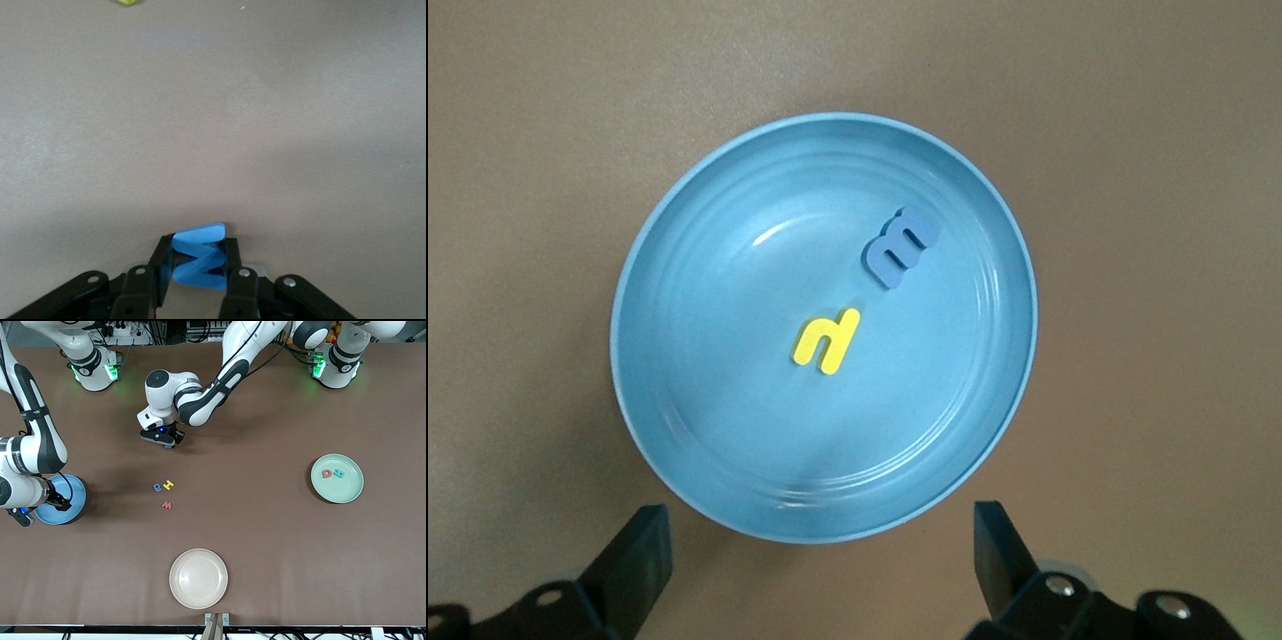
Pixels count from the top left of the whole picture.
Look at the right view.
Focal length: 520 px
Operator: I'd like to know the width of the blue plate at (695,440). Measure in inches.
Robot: That'd be about 7.6 in.
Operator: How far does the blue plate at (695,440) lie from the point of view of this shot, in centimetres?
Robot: Roughly 23.4 cm.
